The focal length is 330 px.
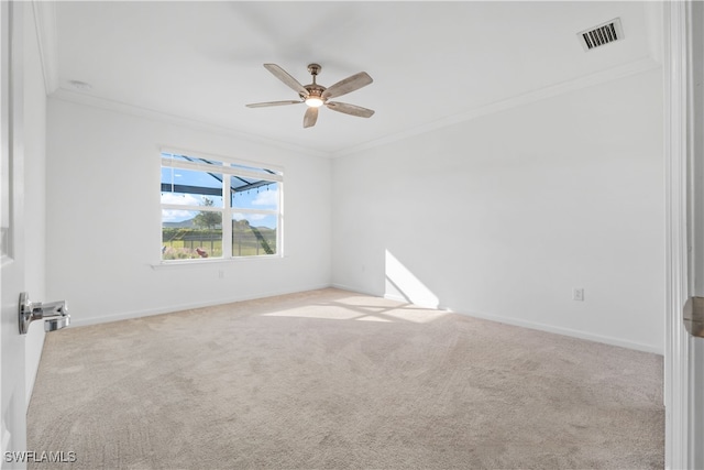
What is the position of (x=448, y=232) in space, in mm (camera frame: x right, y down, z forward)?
(1262, -29, 4328)

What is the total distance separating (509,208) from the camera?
3752 millimetres

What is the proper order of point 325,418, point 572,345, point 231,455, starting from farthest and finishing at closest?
point 572,345
point 325,418
point 231,455

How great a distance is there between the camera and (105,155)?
3.79 metres

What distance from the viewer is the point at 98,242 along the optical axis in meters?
3.75

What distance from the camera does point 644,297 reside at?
293 cm

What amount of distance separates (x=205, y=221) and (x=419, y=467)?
4.20 m

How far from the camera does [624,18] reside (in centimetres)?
231

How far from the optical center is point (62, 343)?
3059 mm

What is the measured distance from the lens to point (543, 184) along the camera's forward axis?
349 cm

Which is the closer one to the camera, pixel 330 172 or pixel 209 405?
pixel 209 405

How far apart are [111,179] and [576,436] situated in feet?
15.8

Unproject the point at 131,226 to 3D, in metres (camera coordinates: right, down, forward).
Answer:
(-2.66, -0.11, 3.98)

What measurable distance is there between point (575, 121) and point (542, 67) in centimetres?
68

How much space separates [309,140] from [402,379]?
157 inches

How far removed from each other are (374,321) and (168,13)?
3.36 metres

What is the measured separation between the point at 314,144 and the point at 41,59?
3405 mm

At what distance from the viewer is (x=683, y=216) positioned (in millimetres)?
513

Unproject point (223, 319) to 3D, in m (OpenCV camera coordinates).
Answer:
(-1.51, 1.00, 3.89)

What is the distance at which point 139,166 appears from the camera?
4043mm

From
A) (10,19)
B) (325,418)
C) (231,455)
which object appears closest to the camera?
(10,19)

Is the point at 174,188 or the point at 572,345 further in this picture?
the point at 174,188
